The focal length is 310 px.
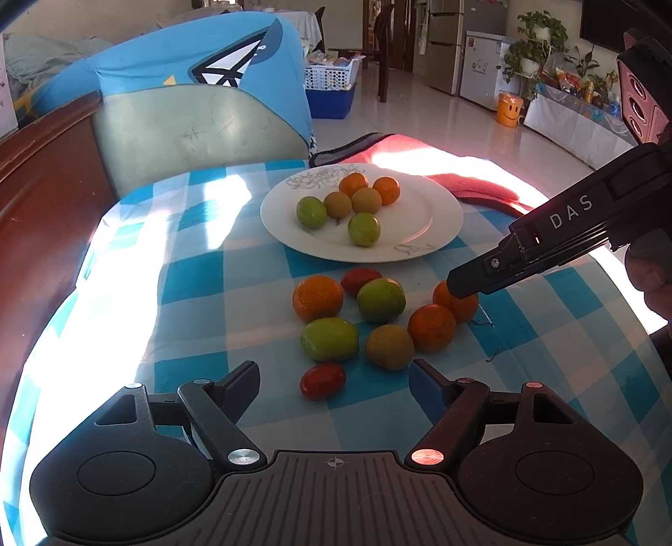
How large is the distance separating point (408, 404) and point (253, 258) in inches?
6.99

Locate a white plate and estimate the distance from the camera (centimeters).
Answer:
(437, 219), 29.4 centimeters

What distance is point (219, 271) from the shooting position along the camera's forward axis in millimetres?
256

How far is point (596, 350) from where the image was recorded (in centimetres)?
19.5

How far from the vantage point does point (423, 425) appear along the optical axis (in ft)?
0.543

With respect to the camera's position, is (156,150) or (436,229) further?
(156,150)

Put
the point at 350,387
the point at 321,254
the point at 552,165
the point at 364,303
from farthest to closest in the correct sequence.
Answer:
the point at 552,165 > the point at 321,254 > the point at 364,303 > the point at 350,387

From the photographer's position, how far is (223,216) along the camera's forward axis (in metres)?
0.321

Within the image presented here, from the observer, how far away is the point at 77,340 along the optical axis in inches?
7.97

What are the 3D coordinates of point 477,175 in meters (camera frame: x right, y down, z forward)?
(0.185, -0.151, 0.364)

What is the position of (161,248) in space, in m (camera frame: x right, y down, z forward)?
(-0.183, -0.043, 0.288)

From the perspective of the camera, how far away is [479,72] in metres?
2.099

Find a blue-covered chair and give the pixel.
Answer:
(198, 109)

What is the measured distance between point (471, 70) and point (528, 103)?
27.63 inches

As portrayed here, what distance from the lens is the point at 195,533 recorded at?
0.037 metres

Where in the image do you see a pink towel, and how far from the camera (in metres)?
[454, 177], 0.338 metres

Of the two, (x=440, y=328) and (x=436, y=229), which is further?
(x=436, y=229)

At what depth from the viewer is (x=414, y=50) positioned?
3014mm

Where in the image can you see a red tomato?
(322,380)

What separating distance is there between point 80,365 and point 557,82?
2793 millimetres

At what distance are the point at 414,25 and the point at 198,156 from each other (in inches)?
180.47
